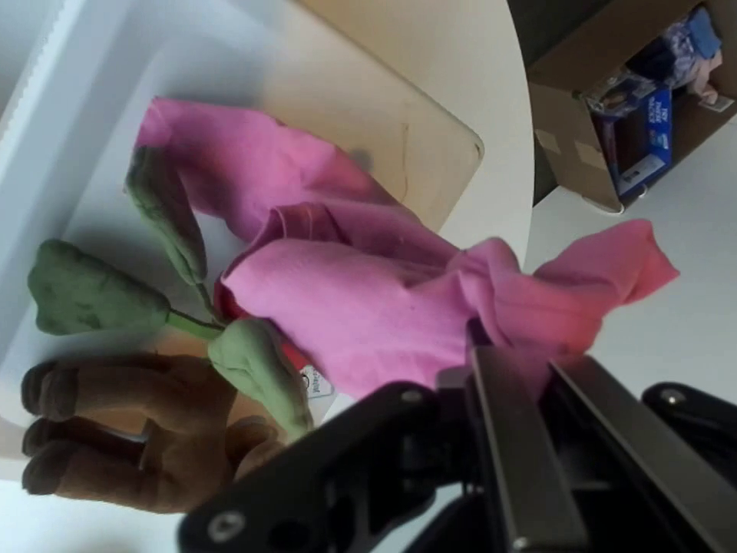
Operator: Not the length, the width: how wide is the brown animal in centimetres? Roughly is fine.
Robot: about 10cm
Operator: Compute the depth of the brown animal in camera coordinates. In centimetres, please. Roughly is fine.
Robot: about 37cm
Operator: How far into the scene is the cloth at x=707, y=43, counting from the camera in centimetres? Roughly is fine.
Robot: about 136cm
